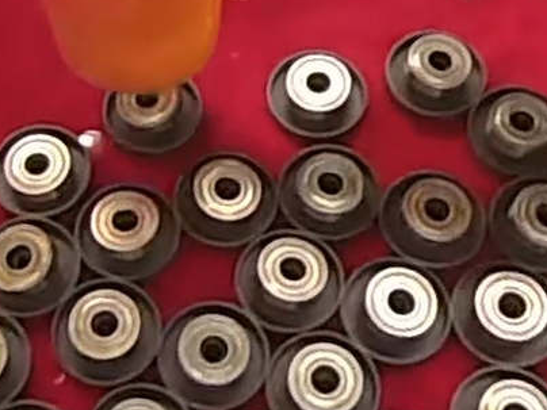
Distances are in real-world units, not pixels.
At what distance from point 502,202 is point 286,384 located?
95mm

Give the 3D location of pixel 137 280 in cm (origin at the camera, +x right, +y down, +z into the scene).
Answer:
(-4.3, 2.4, 31.8)

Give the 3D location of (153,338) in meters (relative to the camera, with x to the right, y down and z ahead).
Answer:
(-0.037, 0.041, 0.310)

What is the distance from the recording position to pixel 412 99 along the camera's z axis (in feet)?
1.152

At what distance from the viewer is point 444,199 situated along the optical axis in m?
0.327

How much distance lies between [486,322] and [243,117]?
10.7cm

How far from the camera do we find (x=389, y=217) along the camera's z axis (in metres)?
0.336

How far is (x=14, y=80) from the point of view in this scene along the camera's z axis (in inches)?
14.13

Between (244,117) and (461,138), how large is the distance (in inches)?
2.94

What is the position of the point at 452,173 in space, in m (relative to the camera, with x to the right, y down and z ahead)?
(0.060, -0.011, 0.346)

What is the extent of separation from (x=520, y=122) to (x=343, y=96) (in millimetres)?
59

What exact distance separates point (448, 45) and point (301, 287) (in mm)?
102

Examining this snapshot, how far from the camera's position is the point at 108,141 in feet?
1.118

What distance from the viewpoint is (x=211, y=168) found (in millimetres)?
326

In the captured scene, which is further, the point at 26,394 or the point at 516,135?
the point at 516,135

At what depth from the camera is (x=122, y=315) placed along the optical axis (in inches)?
12.09

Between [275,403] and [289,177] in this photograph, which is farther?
[289,177]

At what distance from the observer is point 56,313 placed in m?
0.309

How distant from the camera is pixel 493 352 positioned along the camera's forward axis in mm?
315

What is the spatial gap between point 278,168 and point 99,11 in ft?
0.281
